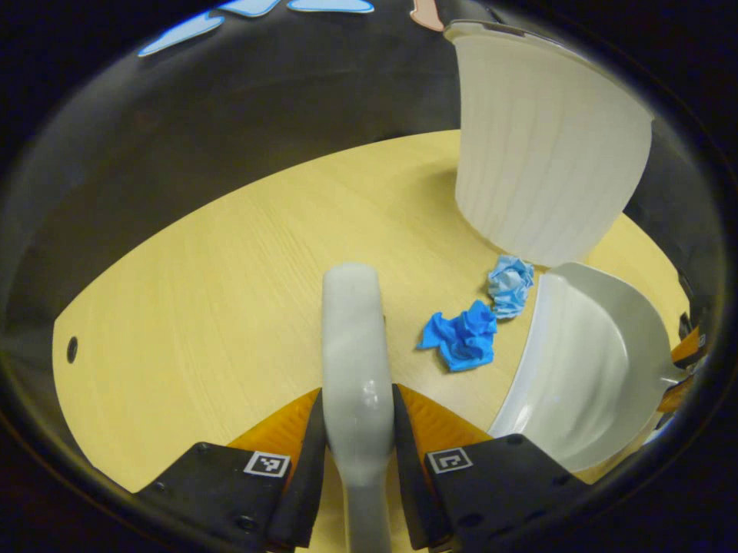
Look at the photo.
Along the viewing direction, how far away is the spot at pixel (x=261, y=290)? A rough figure will do. -> About 8 in.
is the spot at pixel (x=217, y=336) nearer to camera compared to the spot at pixel (x=214, y=385)
(Y/N) -> N.
Which is further off, the spot at pixel (x=280, y=402) or the spot at pixel (x=277, y=322)? -> The spot at pixel (x=277, y=322), I'd say.
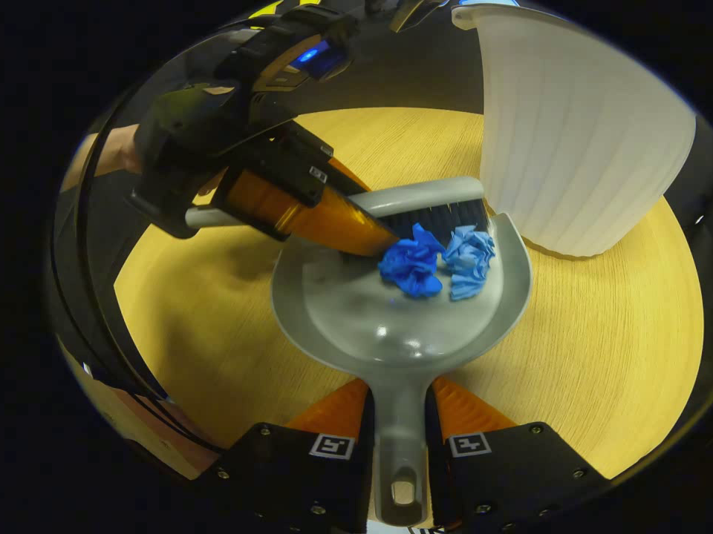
Along the viewing direction, how far away is the spot at pixel (x=316, y=366)? A rough figure will do. -> About 8 in.
is the dustpan seen at (x=397, y=311) nearer to camera compared to the spot at pixel (x=268, y=327)
(Y/N) -> Y.
Which is further off, the spot at pixel (x=541, y=355) or the spot at pixel (x=240, y=297)? -> The spot at pixel (x=240, y=297), I'd say.
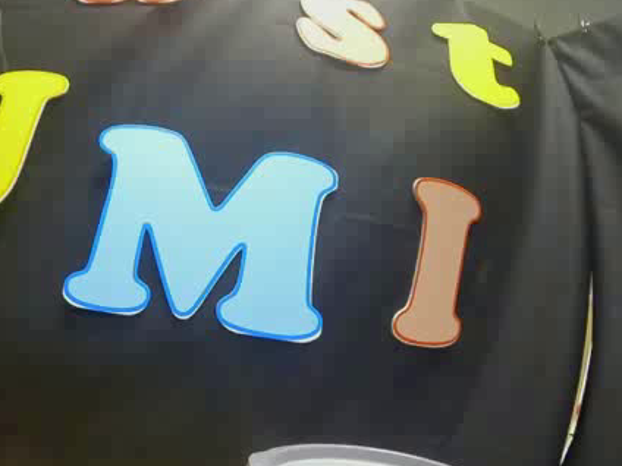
Along the viewing direction, how far away is the spot at pixel (x=157, y=63)? A rough figure will do. -> About 26 in.
is the spot at pixel (x=182, y=123) nearer to camera compared to the spot at pixel (x=537, y=273)
(Y/N) -> Y.
Which is further off, the spot at pixel (x=464, y=87) or the spot at pixel (x=65, y=129)? -> The spot at pixel (x=464, y=87), I'd say.
